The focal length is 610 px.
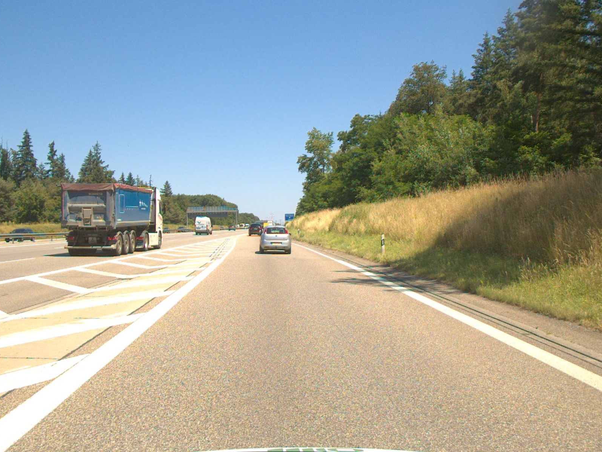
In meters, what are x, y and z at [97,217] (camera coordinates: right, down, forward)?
(-9.17, -0.37, 27.11)

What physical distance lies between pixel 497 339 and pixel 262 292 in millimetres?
6677

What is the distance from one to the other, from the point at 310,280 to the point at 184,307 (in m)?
6.33

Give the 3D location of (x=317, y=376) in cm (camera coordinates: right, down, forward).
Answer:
(16, 145, 616)

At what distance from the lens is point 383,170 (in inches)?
2196

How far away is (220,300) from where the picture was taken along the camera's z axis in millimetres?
12671

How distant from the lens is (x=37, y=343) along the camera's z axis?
786cm

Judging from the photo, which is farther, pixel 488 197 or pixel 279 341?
pixel 488 197

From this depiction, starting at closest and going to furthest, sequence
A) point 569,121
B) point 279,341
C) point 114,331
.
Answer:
point 279,341 → point 114,331 → point 569,121

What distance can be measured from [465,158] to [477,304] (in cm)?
3990

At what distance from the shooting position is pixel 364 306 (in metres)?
11.8

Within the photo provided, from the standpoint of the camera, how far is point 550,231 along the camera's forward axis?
15.4m

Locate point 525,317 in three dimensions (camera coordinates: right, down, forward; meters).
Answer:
(3.72, 1.45, 10.21)

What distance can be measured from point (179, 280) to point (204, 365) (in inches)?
427

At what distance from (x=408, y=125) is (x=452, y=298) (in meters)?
58.5

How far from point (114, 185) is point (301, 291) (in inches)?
644

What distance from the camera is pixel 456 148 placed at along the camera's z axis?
53740 mm

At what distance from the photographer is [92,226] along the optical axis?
27.0 metres

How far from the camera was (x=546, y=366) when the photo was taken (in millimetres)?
6809

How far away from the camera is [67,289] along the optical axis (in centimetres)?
1450

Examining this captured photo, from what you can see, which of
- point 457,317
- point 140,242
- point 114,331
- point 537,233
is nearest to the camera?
point 114,331

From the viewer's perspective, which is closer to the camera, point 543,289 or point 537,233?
point 543,289

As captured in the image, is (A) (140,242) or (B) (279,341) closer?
(B) (279,341)
